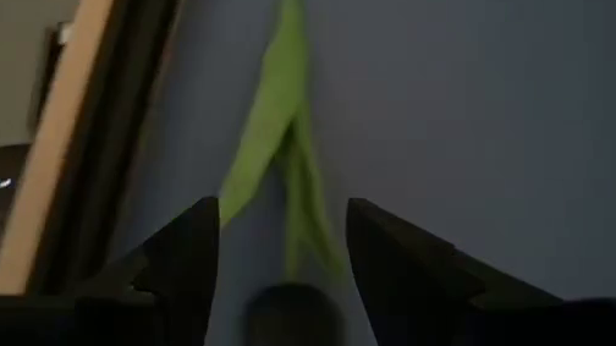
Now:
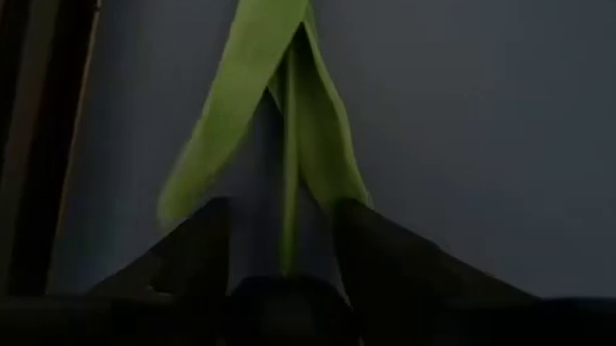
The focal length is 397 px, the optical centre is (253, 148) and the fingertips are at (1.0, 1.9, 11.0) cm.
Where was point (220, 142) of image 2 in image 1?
[240, 192]
